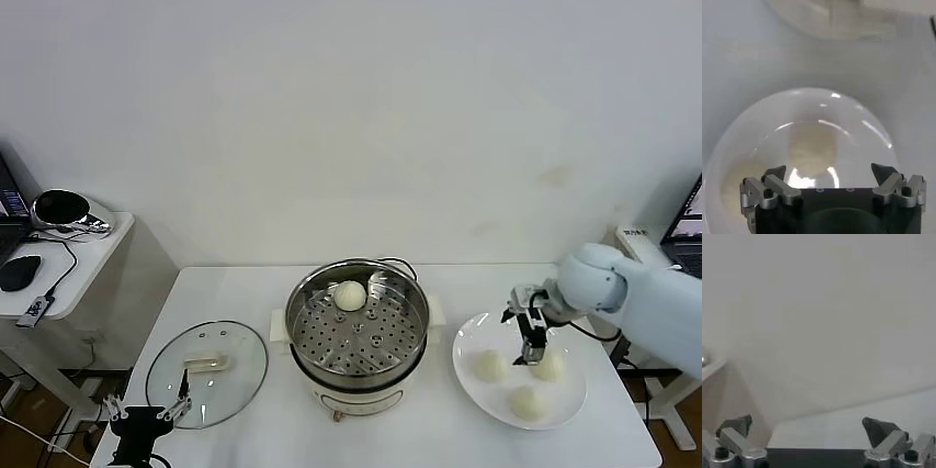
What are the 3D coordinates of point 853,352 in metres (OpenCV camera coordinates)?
(0.081, 0.003, 0.695)

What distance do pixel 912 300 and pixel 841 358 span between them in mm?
206

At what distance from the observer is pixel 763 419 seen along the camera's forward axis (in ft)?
2.459

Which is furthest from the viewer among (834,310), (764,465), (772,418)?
(772,418)

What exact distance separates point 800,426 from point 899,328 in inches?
12.90

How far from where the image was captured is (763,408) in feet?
2.437

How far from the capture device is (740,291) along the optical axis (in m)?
0.680

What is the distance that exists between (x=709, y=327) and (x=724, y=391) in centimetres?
17.1

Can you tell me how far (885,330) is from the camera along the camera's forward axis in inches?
26.73

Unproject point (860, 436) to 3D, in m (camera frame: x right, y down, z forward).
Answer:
(0.082, 0.171, 0.583)

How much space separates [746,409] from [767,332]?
8.48 inches

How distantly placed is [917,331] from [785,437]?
389mm

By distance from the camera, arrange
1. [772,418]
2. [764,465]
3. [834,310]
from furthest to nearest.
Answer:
[772,418] → [834,310] → [764,465]

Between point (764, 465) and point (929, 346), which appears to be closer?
point (764, 465)

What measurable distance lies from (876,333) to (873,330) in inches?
0.41

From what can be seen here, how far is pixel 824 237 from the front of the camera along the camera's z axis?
64.1cm

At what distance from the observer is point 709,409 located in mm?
753

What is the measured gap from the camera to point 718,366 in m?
0.666

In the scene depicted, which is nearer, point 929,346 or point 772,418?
point 929,346

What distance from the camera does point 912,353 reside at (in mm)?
686

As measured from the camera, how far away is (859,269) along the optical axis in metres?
0.652

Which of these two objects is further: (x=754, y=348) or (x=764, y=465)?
(x=754, y=348)

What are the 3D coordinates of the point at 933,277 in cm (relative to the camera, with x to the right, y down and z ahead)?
(25.0, -16.1, 64.7)
